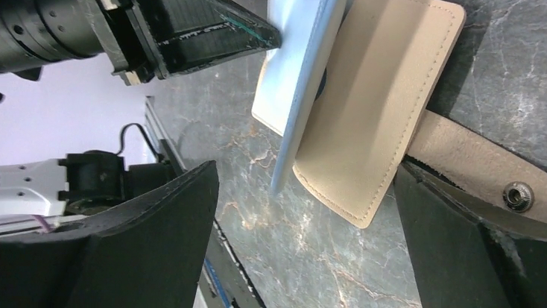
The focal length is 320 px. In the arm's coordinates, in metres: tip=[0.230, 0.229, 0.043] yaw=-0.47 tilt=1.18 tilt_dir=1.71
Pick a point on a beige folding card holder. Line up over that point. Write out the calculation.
Beige folding card holder: at (400, 28)
Going straight down, the gripper lands at: (344, 162)
Error right in the image ≈ 0.032 m
Error up in the image ≈ 0.060 m
Image right, in the arm's axes = (cos(yaw), sin(yaw)) = (cos(-0.47), sin(-0.47)) = (0.892, -0.453)
Image up, in the arm's axes = (-sin(yaw), cos(yaw)) = (0.453, 0.892)
Move = error right × image right + error up × image up = 0.032 × (0.892, -0.453) + 0.060 × (0.453, 0.892) = (0.056, 0.039) m
New position = tip + move = (0.230, 0.229) + (0.056, 0.039) = (0.286, 0.268) m
Length of the move = √(0.056² + 0.039²) = 0.068 m
Lined up already (within 0.02 m)? 0.068 ≥ 0.02, so no
